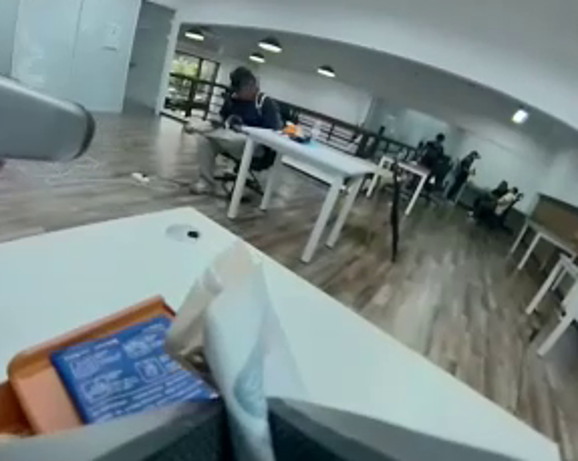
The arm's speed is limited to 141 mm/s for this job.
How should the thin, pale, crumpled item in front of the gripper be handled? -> Hold it with a light, steady grip so it doesn't tear or slip.
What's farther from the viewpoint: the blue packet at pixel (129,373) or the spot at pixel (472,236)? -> the spot at pixel (472,236)
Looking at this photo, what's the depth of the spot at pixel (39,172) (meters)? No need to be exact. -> 2.1 m
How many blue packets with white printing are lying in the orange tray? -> One
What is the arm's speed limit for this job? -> 141 mm/s
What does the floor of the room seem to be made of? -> Wood or wood-look planks
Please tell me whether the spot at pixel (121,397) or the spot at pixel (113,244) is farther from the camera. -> the spot at pixel (113,244)
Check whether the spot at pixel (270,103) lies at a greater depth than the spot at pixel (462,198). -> no
